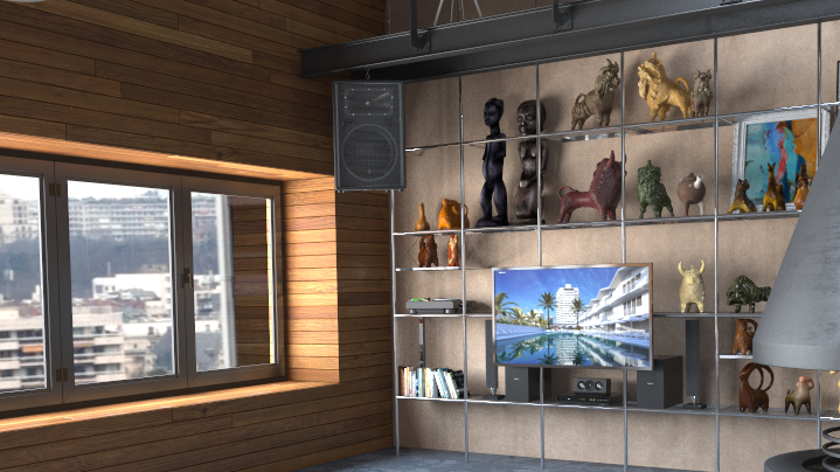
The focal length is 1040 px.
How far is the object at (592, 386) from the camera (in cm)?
662.5
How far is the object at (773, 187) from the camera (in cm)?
594.4
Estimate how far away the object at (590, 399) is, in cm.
663.3
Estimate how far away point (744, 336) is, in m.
6.00
